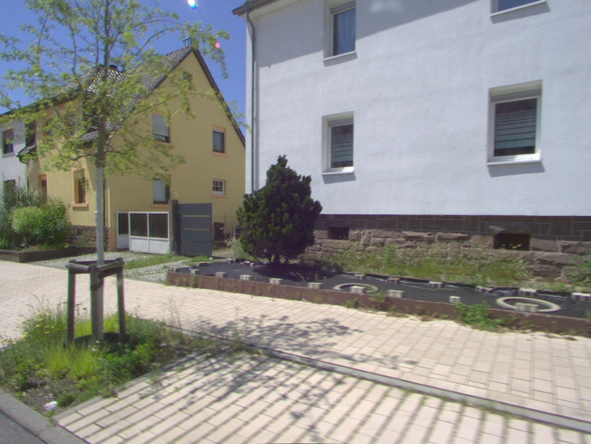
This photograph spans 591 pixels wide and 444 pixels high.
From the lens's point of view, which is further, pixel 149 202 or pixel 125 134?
pixel 149 202

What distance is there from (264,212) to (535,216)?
5.19m

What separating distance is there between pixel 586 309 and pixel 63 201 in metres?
16.7

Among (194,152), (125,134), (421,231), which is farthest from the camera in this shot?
(194,152)

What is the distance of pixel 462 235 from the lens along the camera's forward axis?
750cm

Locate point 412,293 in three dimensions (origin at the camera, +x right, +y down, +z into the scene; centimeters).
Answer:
(213, 124, 654)

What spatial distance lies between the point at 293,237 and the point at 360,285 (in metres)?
1.66

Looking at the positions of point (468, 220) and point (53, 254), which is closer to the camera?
point (468, 220)

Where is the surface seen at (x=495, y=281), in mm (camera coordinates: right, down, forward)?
(3679, 1054, 6605)

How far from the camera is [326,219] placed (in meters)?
9.36

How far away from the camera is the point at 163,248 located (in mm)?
13430

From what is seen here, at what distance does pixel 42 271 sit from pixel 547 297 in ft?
41.2

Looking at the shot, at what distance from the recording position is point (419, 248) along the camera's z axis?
8012mm

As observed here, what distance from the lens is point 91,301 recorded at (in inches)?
264

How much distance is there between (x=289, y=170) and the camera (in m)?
8.19

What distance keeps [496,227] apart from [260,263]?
16.3 feet

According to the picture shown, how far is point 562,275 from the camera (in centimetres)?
656

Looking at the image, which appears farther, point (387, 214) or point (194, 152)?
point (194, 152)

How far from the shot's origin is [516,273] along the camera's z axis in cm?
670

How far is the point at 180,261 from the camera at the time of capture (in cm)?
1196

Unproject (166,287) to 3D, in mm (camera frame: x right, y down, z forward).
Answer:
(-2816, 1369, 7900)

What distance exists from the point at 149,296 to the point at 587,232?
807cm

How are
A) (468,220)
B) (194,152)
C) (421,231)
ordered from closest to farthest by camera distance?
(468,220) < (421,231) < (194,152)
